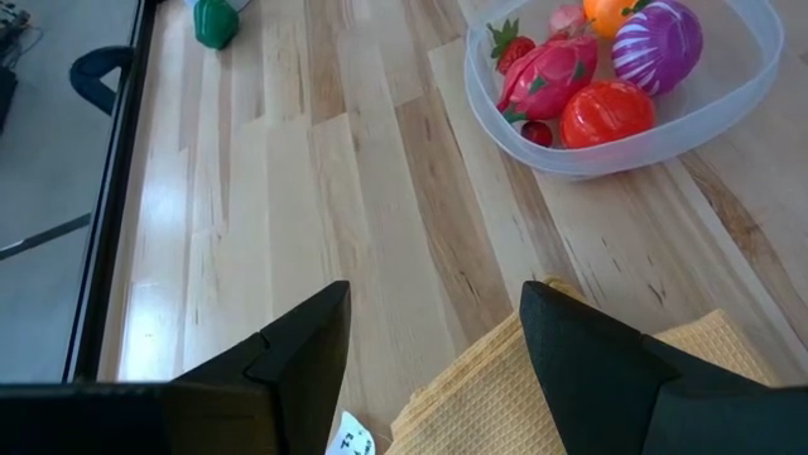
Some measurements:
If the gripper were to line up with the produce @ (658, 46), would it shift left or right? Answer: right
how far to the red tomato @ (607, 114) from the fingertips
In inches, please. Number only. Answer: 8.2
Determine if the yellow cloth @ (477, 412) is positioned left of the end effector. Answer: no
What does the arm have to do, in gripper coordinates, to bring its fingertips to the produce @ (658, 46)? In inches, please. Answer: 5.6 right, 3.1 up, 6.9 forward
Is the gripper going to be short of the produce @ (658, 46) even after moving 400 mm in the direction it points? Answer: no
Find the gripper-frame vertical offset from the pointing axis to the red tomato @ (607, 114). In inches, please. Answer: 1.5 up
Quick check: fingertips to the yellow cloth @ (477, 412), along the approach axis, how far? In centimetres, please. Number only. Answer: 7.2
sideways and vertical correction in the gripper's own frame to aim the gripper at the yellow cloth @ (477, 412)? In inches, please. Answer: 1.0 right, 4.2 down
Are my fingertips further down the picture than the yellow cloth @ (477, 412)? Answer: no
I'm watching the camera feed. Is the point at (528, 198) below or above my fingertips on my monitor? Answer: above
